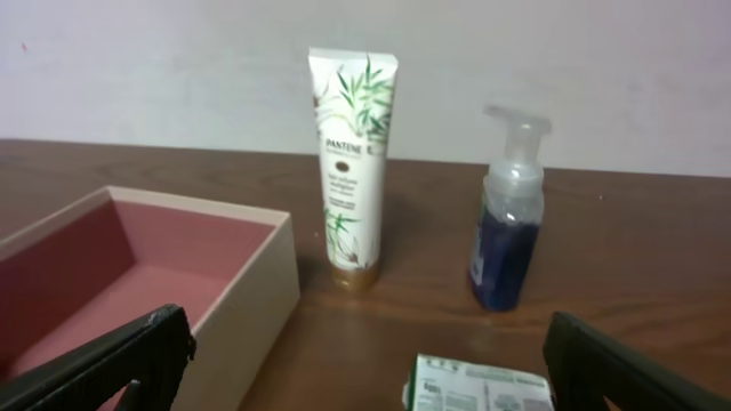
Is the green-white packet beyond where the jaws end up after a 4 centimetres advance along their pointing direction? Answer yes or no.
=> yes
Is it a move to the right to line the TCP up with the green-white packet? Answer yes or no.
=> yes
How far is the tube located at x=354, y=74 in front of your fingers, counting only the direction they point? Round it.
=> 21 centimetres
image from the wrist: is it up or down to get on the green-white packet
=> down
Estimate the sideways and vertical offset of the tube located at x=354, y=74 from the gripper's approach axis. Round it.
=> left by 1 centimetre, up by 4 centimetres
